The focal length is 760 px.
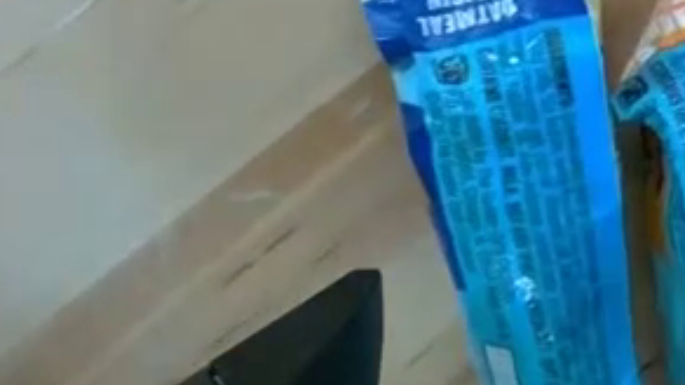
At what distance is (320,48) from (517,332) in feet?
0.17

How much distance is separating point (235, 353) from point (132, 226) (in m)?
0.06

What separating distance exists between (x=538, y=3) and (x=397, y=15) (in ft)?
0.06

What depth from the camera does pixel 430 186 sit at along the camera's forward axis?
0.11 metres

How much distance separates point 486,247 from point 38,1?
76 millimetres

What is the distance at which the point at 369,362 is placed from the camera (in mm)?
98

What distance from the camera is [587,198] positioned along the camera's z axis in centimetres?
10.6

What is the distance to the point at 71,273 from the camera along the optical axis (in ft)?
0.46

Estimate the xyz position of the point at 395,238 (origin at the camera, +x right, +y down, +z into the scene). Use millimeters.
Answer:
(10, 8, 133)

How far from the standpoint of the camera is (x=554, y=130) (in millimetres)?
103

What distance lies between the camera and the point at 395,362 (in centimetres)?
14.4

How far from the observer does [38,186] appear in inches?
5.27

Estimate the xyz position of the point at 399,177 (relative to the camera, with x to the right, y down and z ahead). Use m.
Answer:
(0.010, -0.003, 0.128)

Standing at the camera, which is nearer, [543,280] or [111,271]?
[543,280]

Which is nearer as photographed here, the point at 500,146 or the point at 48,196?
the point at 500,146

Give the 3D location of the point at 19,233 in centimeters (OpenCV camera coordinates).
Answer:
(-5.2, 0.7, 13.8)

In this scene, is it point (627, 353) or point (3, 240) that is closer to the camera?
point (627, 353)

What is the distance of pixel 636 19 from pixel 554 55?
0.082 feet

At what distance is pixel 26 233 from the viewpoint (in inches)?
5.41

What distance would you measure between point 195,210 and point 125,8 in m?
0.03

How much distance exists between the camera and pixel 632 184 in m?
0.12
